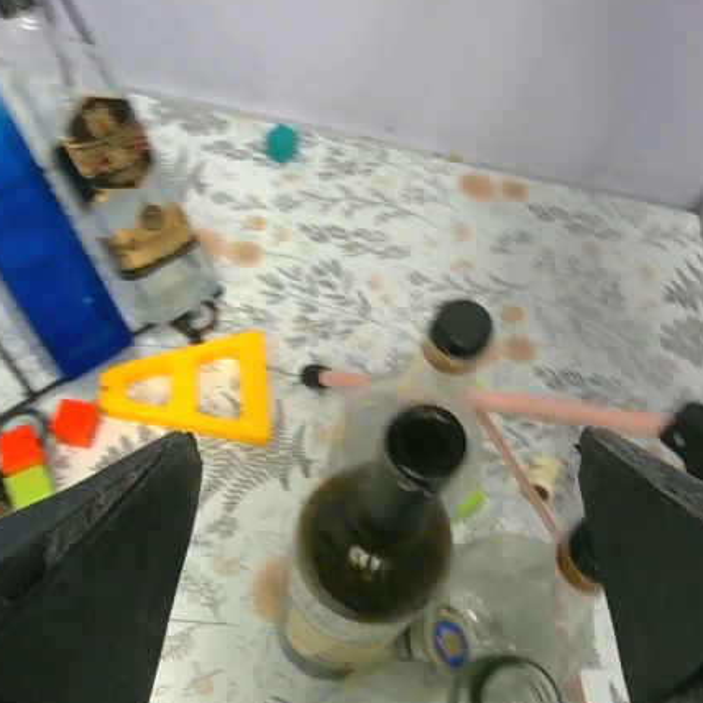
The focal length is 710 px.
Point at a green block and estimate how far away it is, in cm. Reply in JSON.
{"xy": [23, 482], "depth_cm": 48.3}
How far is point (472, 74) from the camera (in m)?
0.69
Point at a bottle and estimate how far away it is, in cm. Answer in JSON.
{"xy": [372, 542], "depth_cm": 29.9}
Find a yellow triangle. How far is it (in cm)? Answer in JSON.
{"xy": [242, 347], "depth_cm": 57.1}
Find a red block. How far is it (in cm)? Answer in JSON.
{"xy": [78, 413], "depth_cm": 50.5}
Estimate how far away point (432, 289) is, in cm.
65.7
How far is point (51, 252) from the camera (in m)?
0.49
